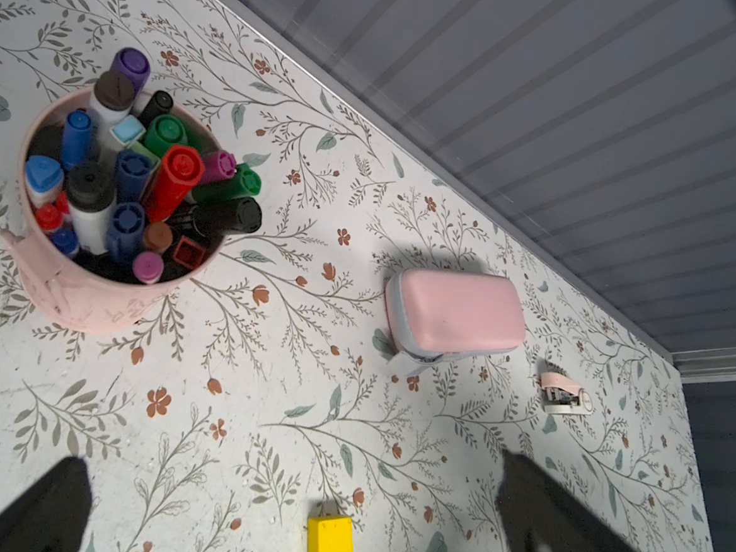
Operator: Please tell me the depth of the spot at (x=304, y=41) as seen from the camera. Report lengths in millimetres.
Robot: 441 millimetres from the camera.
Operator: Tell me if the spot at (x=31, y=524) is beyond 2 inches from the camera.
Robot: yes
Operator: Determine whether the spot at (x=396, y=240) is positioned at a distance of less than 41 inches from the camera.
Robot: yes
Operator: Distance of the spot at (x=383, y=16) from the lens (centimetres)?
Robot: 41.1 centimetres from the camera.
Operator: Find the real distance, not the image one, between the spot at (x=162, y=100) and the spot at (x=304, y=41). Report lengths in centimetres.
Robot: About 34.0 centimetres.
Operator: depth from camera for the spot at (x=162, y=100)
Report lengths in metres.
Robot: Roughly 0.151 metres.
